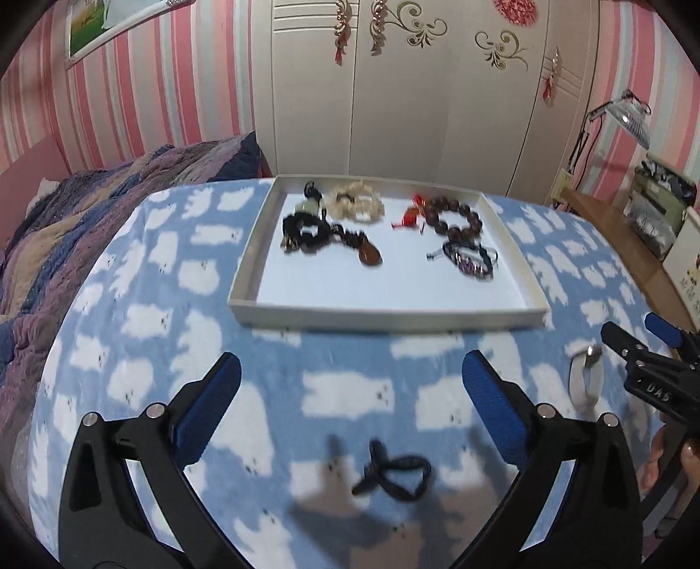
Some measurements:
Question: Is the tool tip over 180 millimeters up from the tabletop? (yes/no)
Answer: No.

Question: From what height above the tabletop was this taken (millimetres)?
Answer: 218 millimeters.

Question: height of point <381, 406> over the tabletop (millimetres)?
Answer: 0 millimeters.

